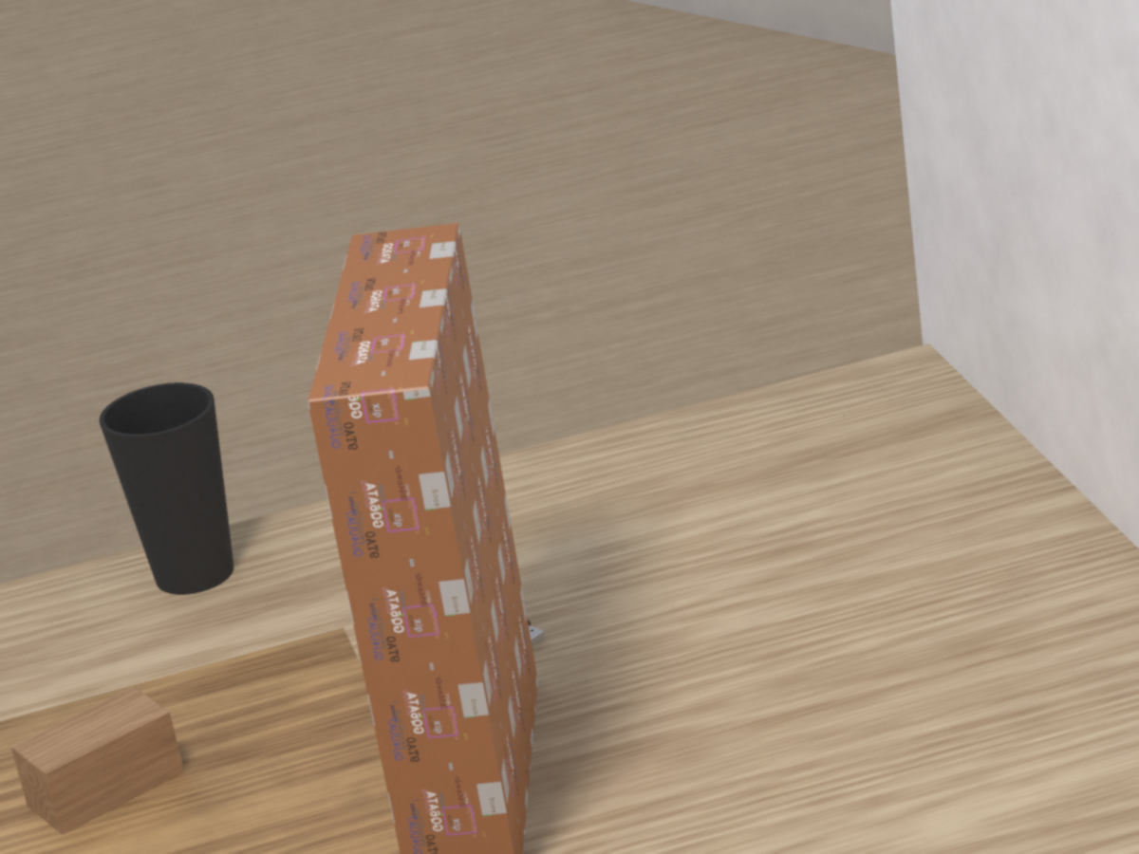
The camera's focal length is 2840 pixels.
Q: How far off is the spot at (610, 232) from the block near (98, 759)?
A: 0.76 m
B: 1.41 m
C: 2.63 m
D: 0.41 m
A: C: 2.63 m
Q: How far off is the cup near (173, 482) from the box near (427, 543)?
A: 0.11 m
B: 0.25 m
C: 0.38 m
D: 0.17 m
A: C: 0.38 m
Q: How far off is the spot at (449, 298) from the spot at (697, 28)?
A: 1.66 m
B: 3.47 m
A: B: 3.47 m
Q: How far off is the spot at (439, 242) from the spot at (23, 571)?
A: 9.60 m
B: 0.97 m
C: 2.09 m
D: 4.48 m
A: C: 2.09 m
